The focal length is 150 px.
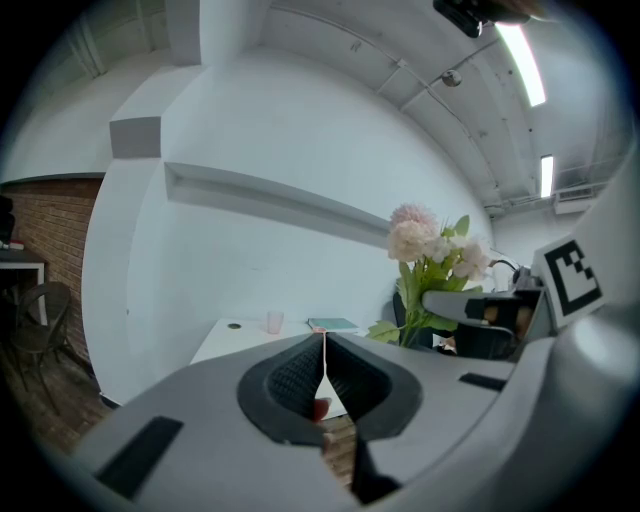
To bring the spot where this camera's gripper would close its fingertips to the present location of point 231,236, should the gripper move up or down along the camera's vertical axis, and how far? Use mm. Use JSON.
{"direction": "up", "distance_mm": 159}

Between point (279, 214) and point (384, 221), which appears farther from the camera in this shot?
point (384, 221)

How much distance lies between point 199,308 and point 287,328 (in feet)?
1.590

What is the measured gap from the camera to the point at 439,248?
0.125m

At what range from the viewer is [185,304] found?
2.020 ft

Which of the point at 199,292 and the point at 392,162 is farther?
the point at 392,162

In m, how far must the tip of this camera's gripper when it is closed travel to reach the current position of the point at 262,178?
0.769

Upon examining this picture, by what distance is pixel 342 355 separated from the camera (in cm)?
8.3

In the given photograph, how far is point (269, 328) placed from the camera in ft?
2.118

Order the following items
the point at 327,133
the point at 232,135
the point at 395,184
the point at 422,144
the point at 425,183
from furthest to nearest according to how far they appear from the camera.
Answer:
the point at 422,144 → the point at 425,183 → the point at 395,184 → the point at 327,133 → the point at 232,135

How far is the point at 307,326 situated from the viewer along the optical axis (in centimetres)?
81.3

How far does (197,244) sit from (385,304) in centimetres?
132.5

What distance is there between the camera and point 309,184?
0.761 m

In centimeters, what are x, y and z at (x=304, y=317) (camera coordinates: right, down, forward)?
(-10.0, 36.9, 86.3)

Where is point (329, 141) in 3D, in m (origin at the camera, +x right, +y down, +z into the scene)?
(0.053, -0.739, 0.834)

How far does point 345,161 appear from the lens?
868 mm

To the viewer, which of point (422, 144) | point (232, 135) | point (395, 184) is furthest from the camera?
point (422, 144)

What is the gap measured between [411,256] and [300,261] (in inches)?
30.14

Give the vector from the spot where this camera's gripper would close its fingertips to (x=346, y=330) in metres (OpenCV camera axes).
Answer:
(0.128, 0.349, 0.648)

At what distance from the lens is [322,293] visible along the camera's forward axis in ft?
3.009

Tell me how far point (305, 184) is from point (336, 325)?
0.799 m

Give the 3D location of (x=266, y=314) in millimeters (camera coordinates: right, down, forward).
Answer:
(-304, 326, 781)

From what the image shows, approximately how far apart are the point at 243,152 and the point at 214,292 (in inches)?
29.23

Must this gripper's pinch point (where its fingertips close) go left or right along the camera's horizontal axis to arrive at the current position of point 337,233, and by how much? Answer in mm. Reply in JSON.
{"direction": "right", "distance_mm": 100}

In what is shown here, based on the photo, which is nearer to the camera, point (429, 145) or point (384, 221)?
point (384, 221)

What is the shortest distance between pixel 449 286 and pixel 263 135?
99.8 centimetres

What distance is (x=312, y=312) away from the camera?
88.4 cm
